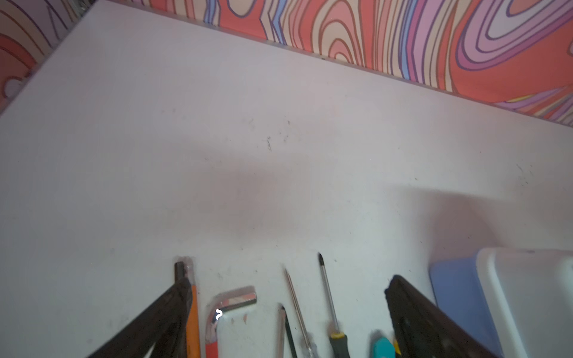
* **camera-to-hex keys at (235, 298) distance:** 209 millimetres
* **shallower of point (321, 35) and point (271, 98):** Point (271, 98)
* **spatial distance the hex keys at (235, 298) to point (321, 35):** 447 millimetres
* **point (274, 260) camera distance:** 231 millimetres
